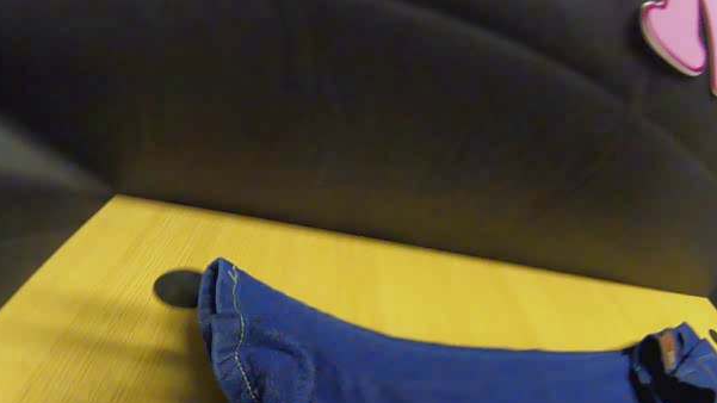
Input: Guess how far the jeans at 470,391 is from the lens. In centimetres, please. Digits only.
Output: 23.7
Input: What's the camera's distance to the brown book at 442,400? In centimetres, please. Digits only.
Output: Brown book not visible.
